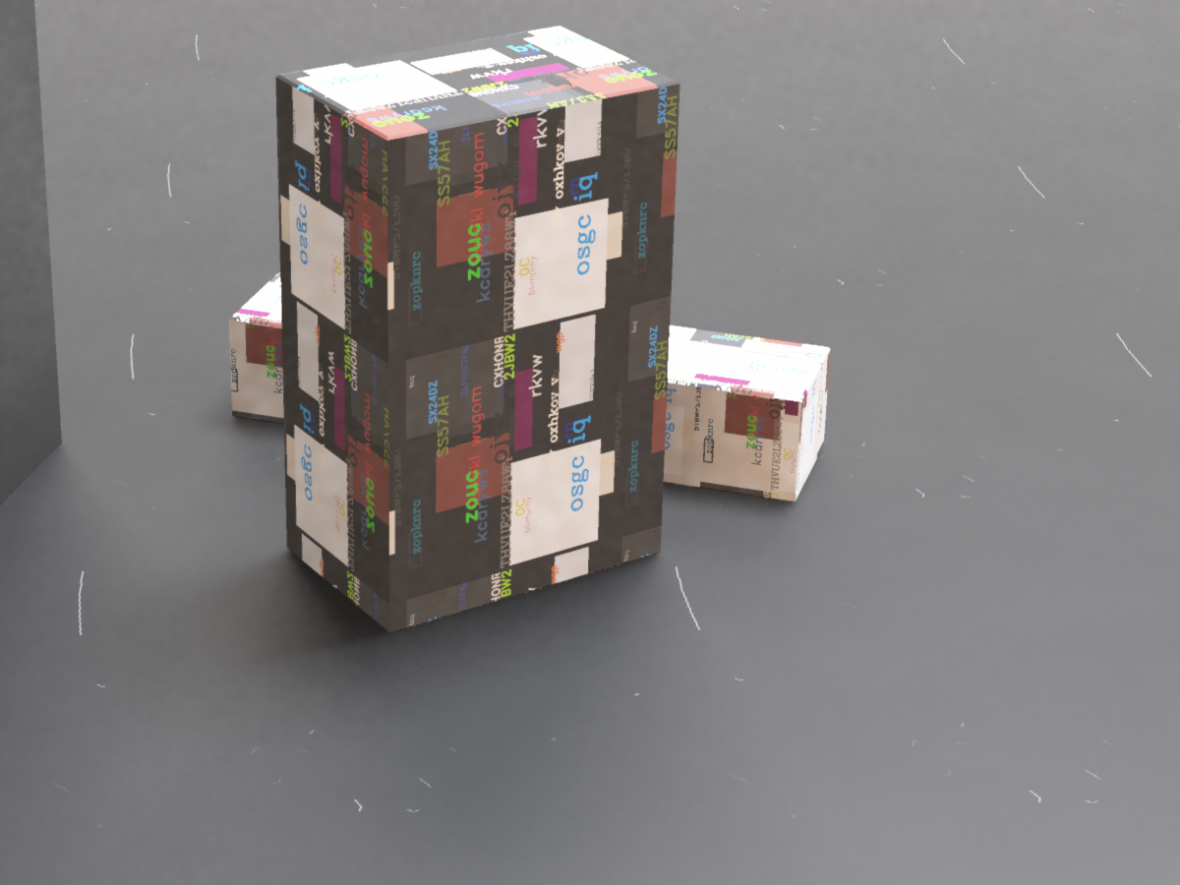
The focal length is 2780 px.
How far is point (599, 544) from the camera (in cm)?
88.5
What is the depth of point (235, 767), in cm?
77.9
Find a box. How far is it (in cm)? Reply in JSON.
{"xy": [474, 318], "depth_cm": 82.2}
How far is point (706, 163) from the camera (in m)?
1.239
